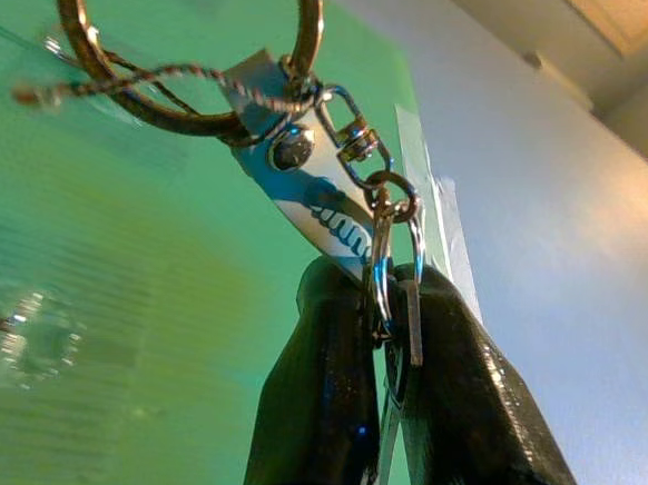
[request] From where this photo was taken, how far away is the keys near (x=388, y=302)?
A. 0.08 m B. 0.11 m
[reply] A
[request] distance camera point (x=378, y=227)
A. 0.04 m B. 0.08 m
[reply] B
[request] How far is point (x=410, y=359) from where the picture was taken?
A. 0.03 m B. 0.02 m C. 0.07 m
[reply] C
[request] How far is point (x=239, y=125) to the keys near (x=388, y=302)?
A. 0.02 m B. 0.04 m
[reply] B
[request] So how far away from us is point (x=373, y=327) in this picture?
A. 0.13 m B. 0.08 m C. 0.04 m
[reply] B
[request] Guess how far point (x=267, y=182) is from the lens.
A. 0.20 m B. 0.08 m C. 0.12 m
[reply] B
